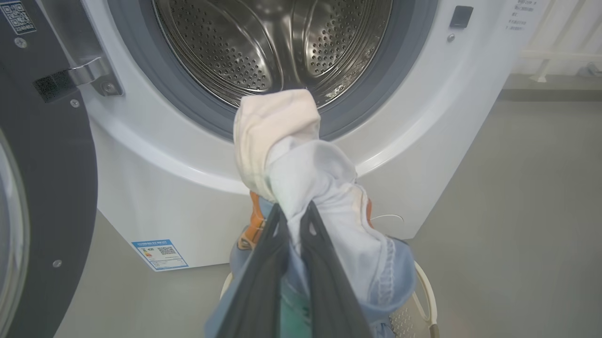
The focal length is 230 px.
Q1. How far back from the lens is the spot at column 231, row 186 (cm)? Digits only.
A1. 35.7

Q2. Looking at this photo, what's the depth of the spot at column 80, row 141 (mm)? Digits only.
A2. 218

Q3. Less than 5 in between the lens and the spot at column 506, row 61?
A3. No.

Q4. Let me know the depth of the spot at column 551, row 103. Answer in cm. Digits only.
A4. 140.8

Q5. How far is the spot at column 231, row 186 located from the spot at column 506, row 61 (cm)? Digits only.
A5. 39.4

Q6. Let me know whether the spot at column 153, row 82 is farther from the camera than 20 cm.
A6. Yes.

